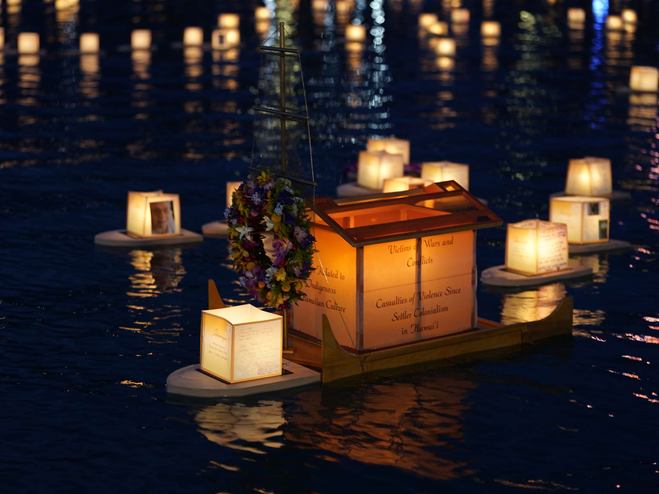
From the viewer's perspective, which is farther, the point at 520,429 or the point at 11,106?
the point at 11,106

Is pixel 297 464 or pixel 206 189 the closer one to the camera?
pixel 297 464

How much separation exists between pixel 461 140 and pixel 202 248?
1293 centimetres

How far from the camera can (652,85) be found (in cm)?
4040

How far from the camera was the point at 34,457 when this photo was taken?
1110 cm

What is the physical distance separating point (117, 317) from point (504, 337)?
5.09m

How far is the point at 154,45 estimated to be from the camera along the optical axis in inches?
1984

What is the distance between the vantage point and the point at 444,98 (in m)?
39.0

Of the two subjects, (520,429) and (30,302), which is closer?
(520,429)

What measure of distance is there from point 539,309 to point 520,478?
6.20m

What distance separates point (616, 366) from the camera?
14.2m

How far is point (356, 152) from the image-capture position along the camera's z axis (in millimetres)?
29890

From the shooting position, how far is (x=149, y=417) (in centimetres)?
1220

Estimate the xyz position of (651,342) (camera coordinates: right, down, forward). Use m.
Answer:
(4.05, 1.20, 15.11)

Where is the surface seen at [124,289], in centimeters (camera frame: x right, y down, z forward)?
(-297, 61, 1735)

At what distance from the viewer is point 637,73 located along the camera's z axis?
133 ft

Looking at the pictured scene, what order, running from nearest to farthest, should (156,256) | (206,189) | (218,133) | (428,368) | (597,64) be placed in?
(428,368) → (156,256) → (206,189) → (218,133) → (597,64)

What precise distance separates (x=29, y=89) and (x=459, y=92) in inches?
553

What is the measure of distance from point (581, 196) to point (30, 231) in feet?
32.2

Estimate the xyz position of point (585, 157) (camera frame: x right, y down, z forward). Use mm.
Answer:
(5470, -1909, 25716)

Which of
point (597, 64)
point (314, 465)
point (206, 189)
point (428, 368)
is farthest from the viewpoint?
point (597, 64)

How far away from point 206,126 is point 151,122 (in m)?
1.63

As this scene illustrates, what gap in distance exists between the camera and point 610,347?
14925 mm
